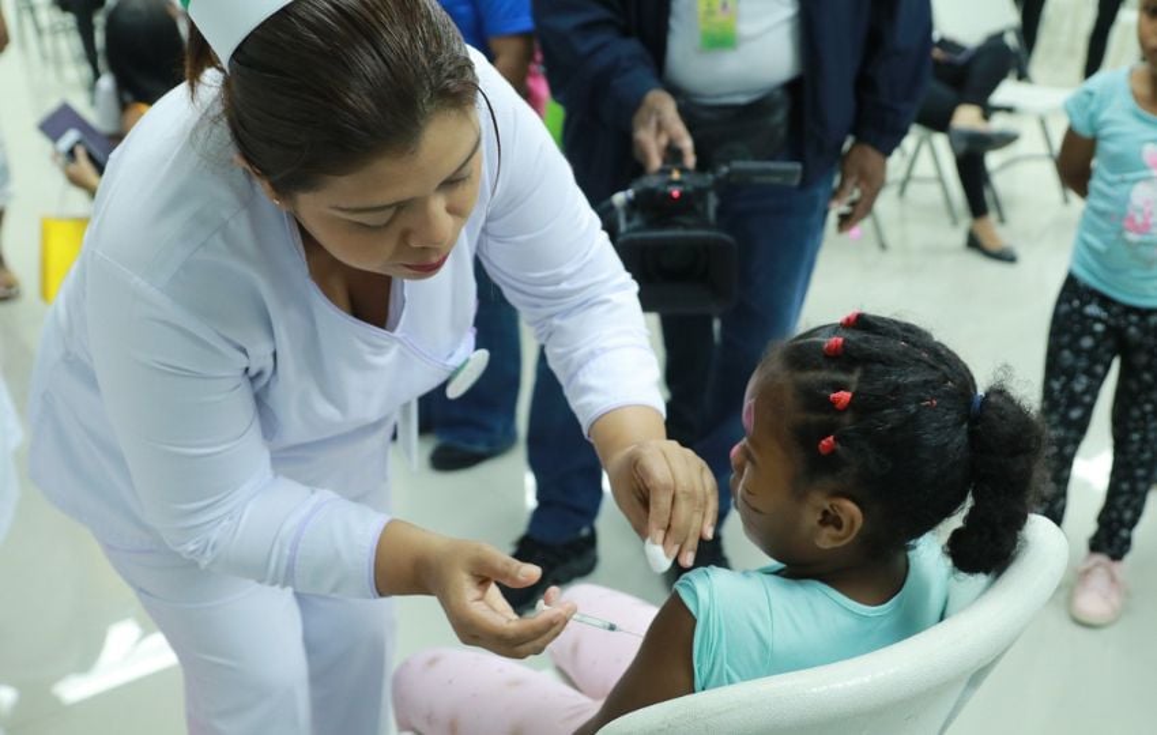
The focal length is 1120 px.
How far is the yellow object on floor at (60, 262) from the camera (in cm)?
234.6
